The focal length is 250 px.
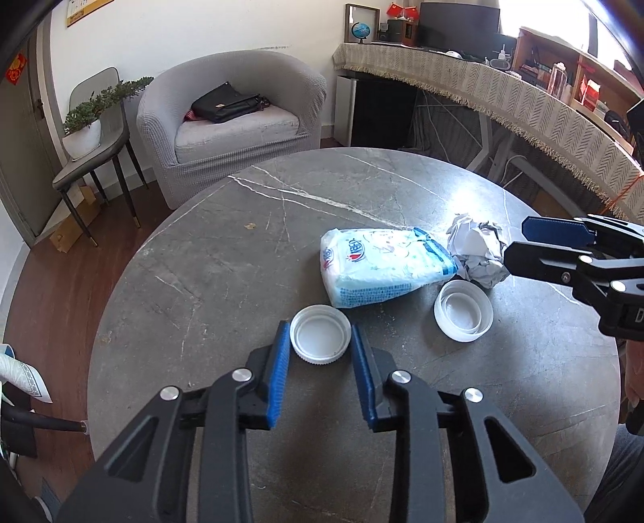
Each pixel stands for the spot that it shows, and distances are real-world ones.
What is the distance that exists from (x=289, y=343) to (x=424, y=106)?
5.521 ft

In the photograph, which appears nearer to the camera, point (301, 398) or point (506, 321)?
point (301, 398)

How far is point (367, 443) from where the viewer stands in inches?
3.70

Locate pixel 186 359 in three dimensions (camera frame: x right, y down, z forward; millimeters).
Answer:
(-74, 52, 116)

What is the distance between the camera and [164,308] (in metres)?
0.135

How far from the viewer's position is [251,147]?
31.93 inches

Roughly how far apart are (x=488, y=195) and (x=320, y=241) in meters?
0.223

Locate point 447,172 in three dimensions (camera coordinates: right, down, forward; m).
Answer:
(0.158, -0.116, 0.263)

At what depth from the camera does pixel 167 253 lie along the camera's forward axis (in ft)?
0.541

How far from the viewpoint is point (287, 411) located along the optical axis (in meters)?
0.104

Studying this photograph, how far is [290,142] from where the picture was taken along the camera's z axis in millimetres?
869

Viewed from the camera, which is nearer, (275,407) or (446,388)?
(275,407)

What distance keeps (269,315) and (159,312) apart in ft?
0.246

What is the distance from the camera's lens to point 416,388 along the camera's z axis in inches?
2.75

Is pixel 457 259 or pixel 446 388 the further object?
pixel 457 259

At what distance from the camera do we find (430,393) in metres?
0.067

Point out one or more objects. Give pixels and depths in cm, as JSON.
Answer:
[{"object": "blue-and-white tissue pack", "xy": [382, 266], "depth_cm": 12.5}, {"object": "grey marble table", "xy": [226, 258], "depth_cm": 16.4}]

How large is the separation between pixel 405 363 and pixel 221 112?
105.5 centimetres
